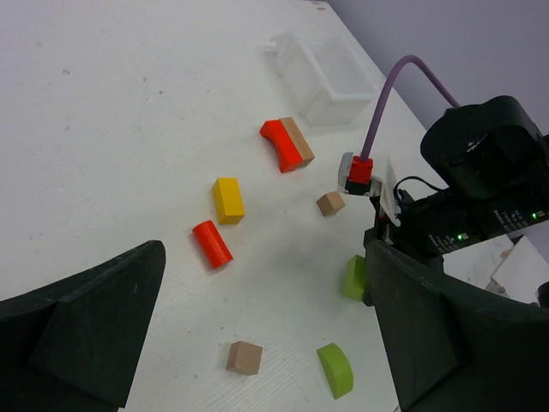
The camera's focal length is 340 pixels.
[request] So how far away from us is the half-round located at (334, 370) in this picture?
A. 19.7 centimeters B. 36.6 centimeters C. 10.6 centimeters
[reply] B
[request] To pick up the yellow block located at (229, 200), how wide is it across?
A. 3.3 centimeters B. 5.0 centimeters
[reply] A
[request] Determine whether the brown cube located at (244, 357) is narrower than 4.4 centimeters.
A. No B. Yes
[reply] B
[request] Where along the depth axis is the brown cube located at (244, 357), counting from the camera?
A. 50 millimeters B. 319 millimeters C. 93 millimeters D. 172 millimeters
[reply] B
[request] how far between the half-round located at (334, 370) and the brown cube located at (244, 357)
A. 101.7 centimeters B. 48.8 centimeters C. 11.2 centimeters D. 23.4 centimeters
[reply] C
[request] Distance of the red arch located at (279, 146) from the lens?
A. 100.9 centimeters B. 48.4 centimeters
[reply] B
